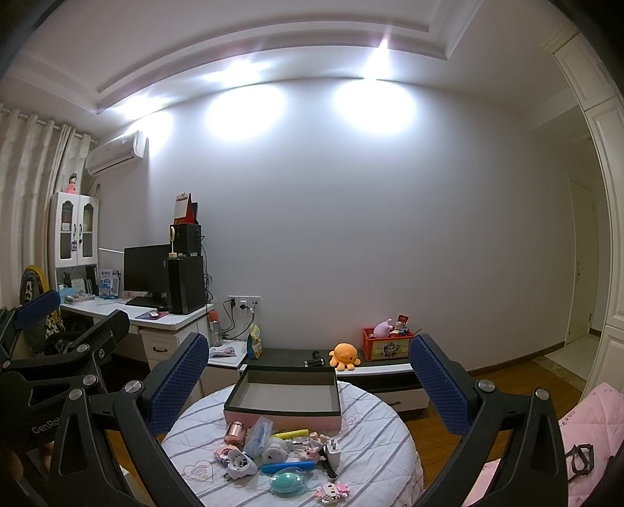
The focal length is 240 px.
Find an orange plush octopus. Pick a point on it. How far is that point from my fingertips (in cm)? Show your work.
Where the fingertips would meet: pixel (308, 333), depth ≈ 12.9 cm
Orange plush octopus: pixel (345, 354), depth ≈ 135.6 cm
Forward = object depth - fingertip depth = 135.6 - 12.9 = 122.7 cm
Right of the fingertips ≈ 23.0 cm
Down from the fingertips ≈ 48.2 cm
Total distance = √(forward² + right² + down²) = √(122.7² + 23.0² + 48.2²) = 133.8 cm
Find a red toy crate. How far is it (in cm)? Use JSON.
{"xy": [378, 349], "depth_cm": 142.3}
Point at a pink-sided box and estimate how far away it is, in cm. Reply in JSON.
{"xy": [297, 398], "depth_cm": 59.6}
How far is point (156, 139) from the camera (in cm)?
164.8
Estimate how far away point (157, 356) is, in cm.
117.9
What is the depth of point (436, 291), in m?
1.58
